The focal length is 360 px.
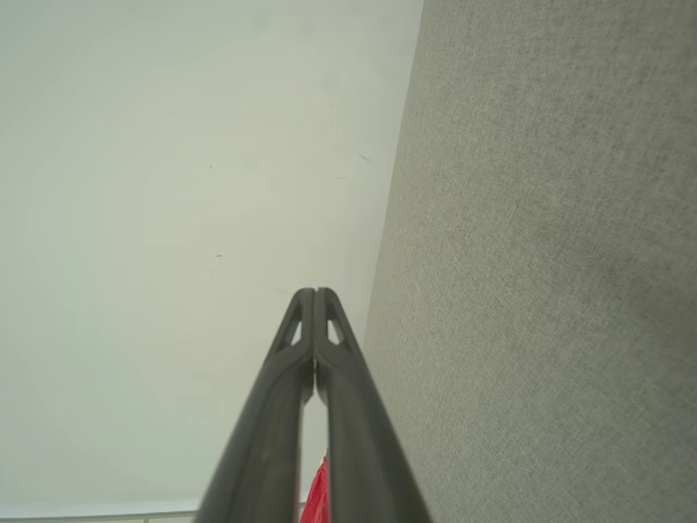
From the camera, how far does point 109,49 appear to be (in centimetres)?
42.5

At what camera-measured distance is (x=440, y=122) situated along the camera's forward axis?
257 millimetres

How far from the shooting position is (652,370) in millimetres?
117

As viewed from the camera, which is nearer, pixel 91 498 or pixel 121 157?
pixel 121 157

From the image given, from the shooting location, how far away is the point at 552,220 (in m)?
0.154

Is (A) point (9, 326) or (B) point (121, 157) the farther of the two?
(A) point (9, 326)

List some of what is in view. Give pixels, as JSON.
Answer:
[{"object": "red garment", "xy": [318, 498]}]

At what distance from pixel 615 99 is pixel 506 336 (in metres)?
0.111

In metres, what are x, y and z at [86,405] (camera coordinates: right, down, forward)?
(-0.606, 0.334, 0.769)

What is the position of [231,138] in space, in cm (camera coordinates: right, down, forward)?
(-16.9, -17.8, 50.2)

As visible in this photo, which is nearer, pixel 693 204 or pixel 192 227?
pixel 693 204

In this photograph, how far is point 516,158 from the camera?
17.5cm

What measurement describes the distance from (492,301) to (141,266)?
59.5cm

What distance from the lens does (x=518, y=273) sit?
0.570 ft

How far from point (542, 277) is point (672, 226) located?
0.176ft

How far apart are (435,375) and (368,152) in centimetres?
37.5

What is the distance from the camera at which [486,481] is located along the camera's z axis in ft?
0.653

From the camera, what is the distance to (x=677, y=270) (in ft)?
0.360
